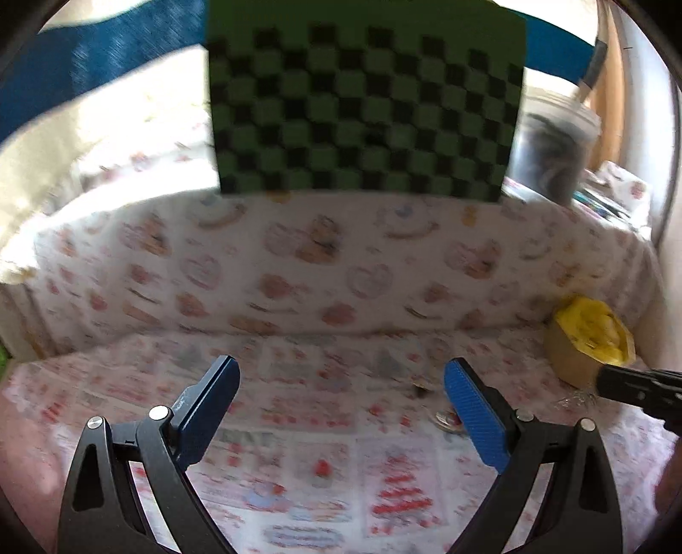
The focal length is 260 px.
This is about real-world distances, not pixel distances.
distance from pixel column 296, row 284 to pixel column 362, row 290 is roughly 2.0 inches
Seen from the camera, of pixel column 296, row 284 and pixel column 291, row 176 the further one is pixel column 296, row 284.
Pixel column 143, row 162 sits deeper in the scene than pixel column 351, row 402, by 1.4 inches.
